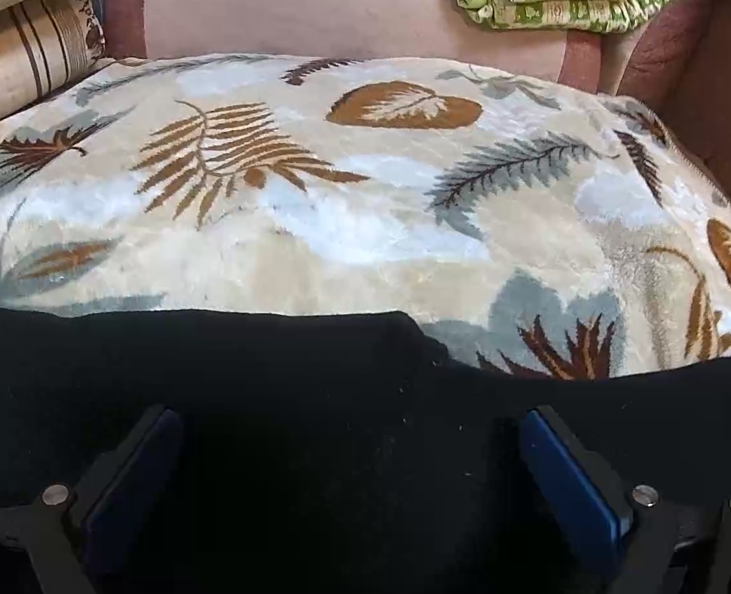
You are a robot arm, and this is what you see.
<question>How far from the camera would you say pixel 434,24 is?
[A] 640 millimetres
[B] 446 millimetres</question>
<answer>[B] 446 millimetres</answer>
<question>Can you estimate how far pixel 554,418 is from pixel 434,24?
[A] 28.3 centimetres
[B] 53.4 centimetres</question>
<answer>[B] 53.4 centimetres</answer>
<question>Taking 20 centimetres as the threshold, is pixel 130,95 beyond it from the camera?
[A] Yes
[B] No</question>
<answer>[A] Yes</answer>
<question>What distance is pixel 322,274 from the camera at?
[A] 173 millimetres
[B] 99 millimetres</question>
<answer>[A] 173 millimetres</answer>
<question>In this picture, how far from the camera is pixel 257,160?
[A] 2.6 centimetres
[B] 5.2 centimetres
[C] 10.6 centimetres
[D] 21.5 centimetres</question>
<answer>[D] 21.5 centimetres</answer>
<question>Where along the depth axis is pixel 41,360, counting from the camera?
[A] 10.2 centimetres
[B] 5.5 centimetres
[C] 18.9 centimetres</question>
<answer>[A] 10.2 centimetres</answer>
